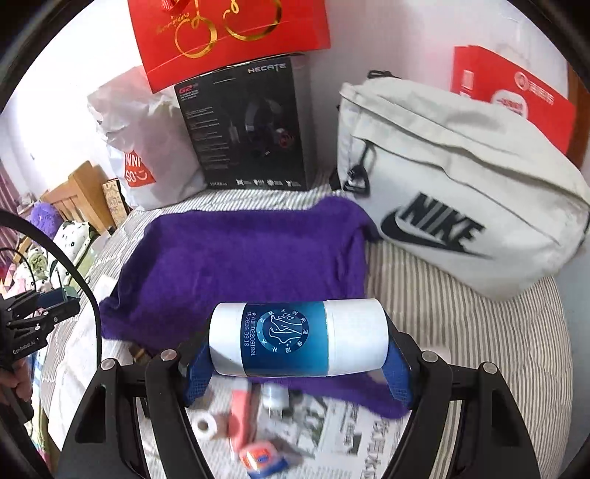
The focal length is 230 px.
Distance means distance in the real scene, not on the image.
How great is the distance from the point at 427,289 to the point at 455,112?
205 millimetres

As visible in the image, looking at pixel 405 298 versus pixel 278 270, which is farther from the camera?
pixel 278 270

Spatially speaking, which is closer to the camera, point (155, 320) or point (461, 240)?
point (461, 240)

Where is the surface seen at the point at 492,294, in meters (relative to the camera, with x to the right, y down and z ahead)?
(0.234, 0.053, 0.199)

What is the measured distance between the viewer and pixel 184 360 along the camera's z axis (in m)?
0.069

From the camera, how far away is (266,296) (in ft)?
0.829

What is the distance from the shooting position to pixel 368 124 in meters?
0.222

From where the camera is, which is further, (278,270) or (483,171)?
(278,270)

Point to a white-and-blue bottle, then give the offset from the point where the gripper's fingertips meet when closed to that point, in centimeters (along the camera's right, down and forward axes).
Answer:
(298,338), offset (-0.2, -0.3, -4.6)

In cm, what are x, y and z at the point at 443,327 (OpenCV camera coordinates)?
(15.6, 8.3, 20.1)

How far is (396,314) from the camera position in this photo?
0.223 m

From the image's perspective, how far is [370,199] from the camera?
258mm

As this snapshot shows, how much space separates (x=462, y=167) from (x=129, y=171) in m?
0.515

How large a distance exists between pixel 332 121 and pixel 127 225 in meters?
0.491

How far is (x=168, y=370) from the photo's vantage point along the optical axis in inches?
2.44

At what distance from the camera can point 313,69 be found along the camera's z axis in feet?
0.947

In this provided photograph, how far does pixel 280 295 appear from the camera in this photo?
0.827 feet

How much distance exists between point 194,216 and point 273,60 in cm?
25.9
